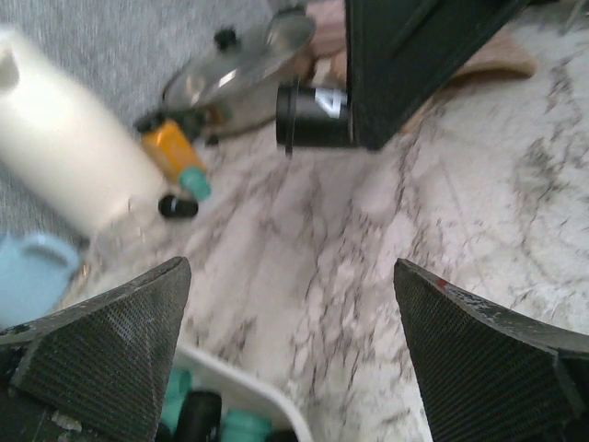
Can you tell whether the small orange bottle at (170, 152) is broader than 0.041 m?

yes

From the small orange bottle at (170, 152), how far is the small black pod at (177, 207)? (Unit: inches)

3.3 in

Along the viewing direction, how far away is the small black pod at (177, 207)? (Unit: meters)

0.439 m

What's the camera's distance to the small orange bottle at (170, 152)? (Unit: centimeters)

47.2 cm

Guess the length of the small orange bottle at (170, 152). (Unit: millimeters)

108 mm

